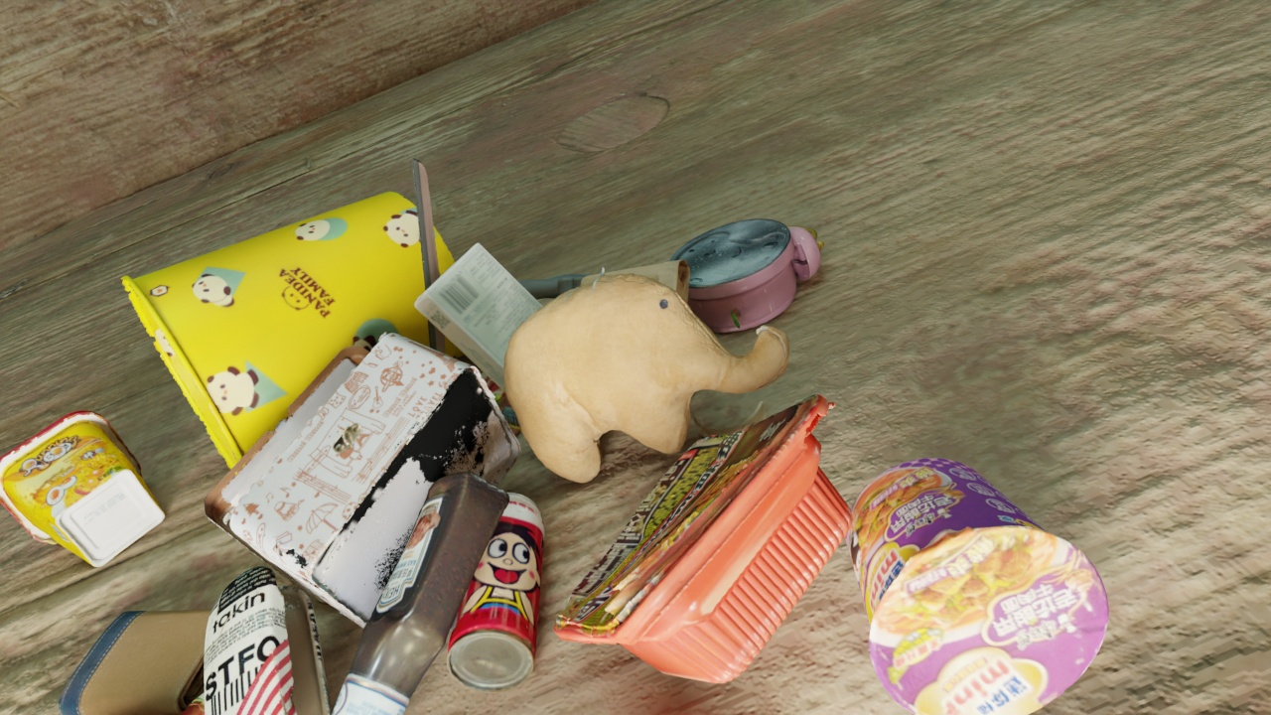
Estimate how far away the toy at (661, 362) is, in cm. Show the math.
Endpoints: (504, 365), (787, 365)
Physical span ≈ 20.6 cm
Apparent span = 787 − 504 = 283 px
Focal length ≈ 910 px
Distance = focal length × physical span / apparent span = 910 × 20.6 / 283 = 66.2 cm
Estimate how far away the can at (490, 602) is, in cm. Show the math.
Endpoints: (511, 492), (486, 689)
Physical span ≈ 13.1 cm
Apparent span = √((511 − 486)² + (689 − 492)²) = 199 px
Distance = focal length × physical span / apparent span = 910 × 13.1 / 199 = 59.9 cm
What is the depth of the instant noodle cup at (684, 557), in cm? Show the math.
Endpoints: (832, 403), (637, 657)
Physical span ≈ 17.6 cm
Apparent span = √((832 − 637)² + (657 − 403)²) = 320 px
Distance = focal length × physical span / apparent span = 910 × 17.6 / 320 = 50.1 cm
